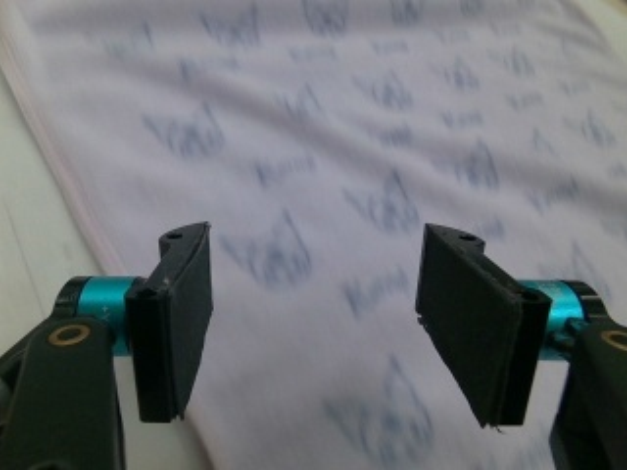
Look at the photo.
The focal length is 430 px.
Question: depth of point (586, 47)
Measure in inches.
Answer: 14.2 inches

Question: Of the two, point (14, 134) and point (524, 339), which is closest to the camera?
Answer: Point (524, 339)

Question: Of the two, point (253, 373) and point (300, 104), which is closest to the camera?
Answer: Point (253, 373)

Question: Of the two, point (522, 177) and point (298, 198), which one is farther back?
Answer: Point (522, 177)

